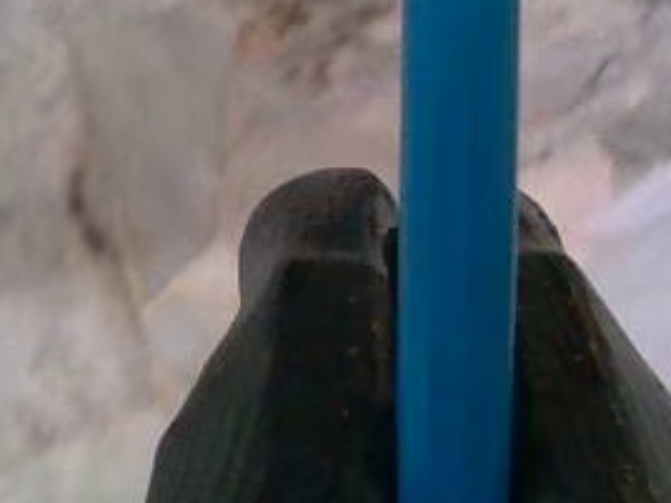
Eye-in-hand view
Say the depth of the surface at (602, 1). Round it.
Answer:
~114 cm
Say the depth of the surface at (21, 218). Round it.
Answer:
~80 cm
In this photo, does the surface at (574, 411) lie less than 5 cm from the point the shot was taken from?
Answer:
no
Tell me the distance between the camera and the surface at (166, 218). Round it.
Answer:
~84 cm
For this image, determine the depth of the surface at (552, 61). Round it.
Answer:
~107 cm
